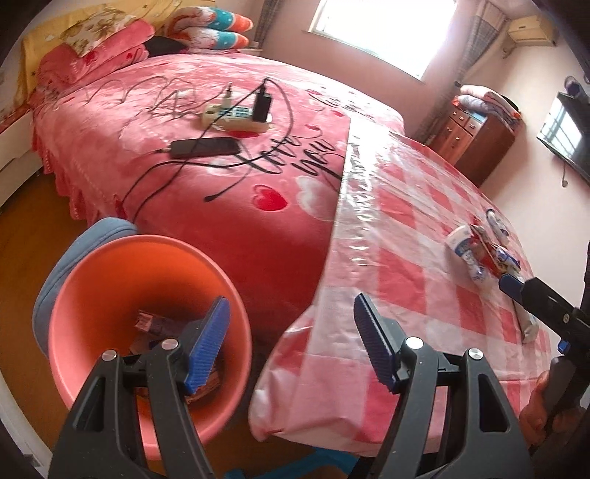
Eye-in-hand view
Query: What distance separates the point at <263, 263> from the camera?
Result: 0.292 m
Query: Depth estimate for the point at <455, 275>, please.
Result: 0.214 m
Query: How much distance lies between the point at <455, 275> and the point at <310, 192>, point to point?
Result: 0.255 m
Query: Not the pixel distance, the real one: how far is the point at <412, 65> from the point at <445, 154>?
Result: 1.226 m
Query: What is the range offset of the point at <310, 192> behind the point at <191, 285>?
Result: 0.120 m
Query: Figure out whether the point at <253, 60> or the point at <412, 65> is nearer the camera.
Result: The point at <253, 60>
